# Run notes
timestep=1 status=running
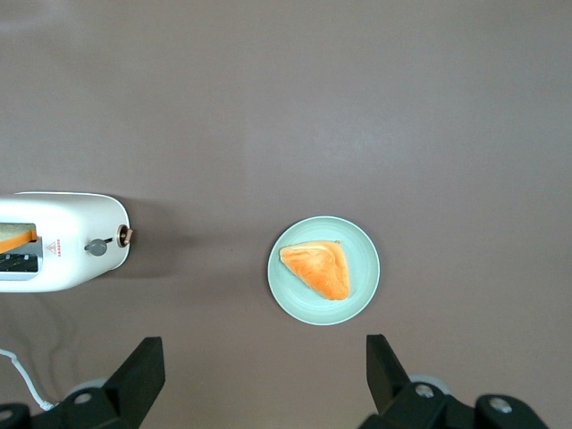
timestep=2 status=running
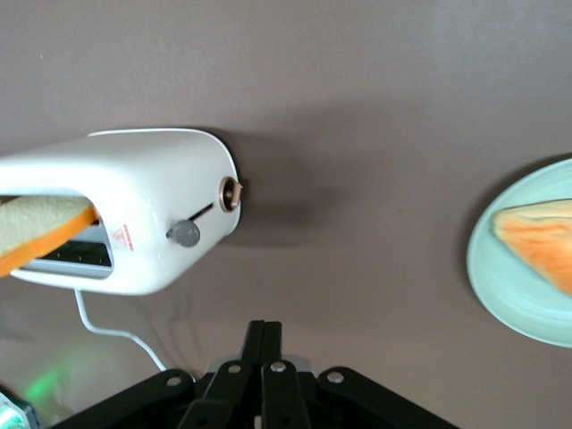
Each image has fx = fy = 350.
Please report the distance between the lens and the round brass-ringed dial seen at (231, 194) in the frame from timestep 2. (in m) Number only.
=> 0.371
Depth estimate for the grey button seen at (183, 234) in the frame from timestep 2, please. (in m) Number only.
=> 0.277
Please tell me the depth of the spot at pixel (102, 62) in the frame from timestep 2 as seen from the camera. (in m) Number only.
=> 0.406
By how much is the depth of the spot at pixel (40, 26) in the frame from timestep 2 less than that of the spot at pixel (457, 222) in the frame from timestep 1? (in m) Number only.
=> 0.216
